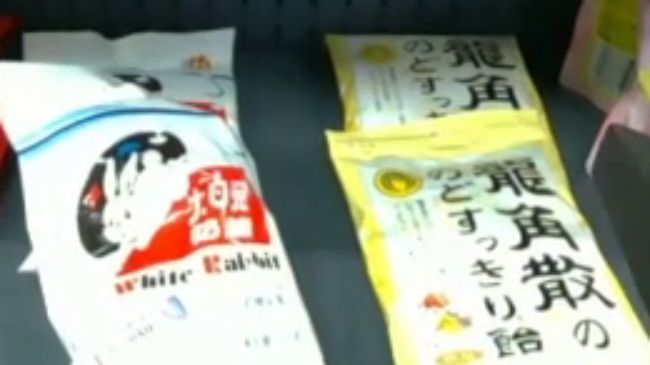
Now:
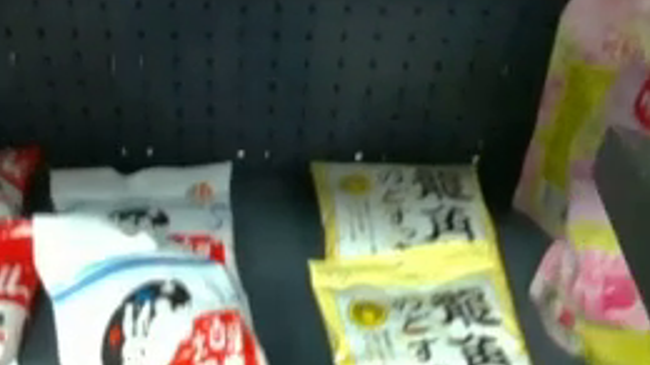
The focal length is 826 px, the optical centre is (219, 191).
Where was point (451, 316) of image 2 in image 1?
[497, 185]
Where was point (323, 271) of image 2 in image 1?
[343, 141]
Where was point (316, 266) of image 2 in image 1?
[334, 136]
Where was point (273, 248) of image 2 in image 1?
[282, 121]
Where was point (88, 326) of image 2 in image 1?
[62, 185]
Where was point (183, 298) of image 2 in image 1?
[177, 152]
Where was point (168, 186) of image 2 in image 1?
[161, 56]
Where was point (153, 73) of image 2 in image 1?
out of view
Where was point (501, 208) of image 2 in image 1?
[547, 81]
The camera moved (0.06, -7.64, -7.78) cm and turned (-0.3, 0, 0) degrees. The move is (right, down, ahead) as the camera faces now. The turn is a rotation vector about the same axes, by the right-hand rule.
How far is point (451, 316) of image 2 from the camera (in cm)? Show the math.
In image 1: (497, 185)
Lens distortion: small
Corrected for the turn = (497, 185) rotated by (0.3, 0, 0) degrees = (497, 181)
Parallax in y = 181 − 316 = -135 px
Pixels from centre = 181 − 191 = -10 px
Depth = (focal length × move down − pixels from centre × move ahead) / parallax = (826 × (-7.64) − (-10) × (-7.78)) / (-135) = (-6310.64 − 77.8) / (-135) = -6388.44 / (-135) = 47.3 cm
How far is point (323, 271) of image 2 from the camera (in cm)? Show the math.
In image 1: (343, 141)
Lens distortion: small
Corrected for the turn = (343, 141) rotated by (0.3, 0, 0) degrees = (343, 137)
Parallax in y = 137 − 271 = -134 px
Pixels from centre = 137 − 191 = -54 px
Depth = (focal length × move down − pixels from centre × move ahead) / parallax = (826 × (-7.64) − (-54) × (-7.78)) / (-134) = (-6310.64 − 420.12) / (-134) = -6730.76 / (-134) = 50.2 cm
